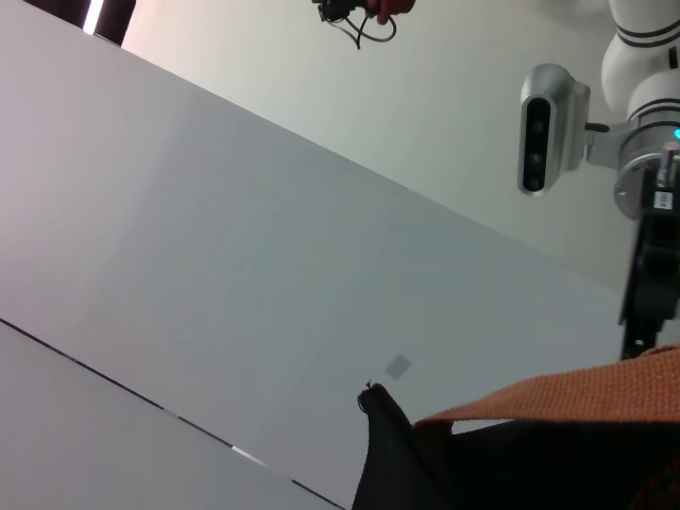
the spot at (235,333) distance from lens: 82.5 centimetres
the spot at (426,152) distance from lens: 168.6 centimetres
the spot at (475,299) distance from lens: 78.7 centimetres
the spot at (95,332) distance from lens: 84.7 centimetres
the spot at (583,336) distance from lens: 77.2 centimetres
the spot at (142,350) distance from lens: 84.0 centimetres
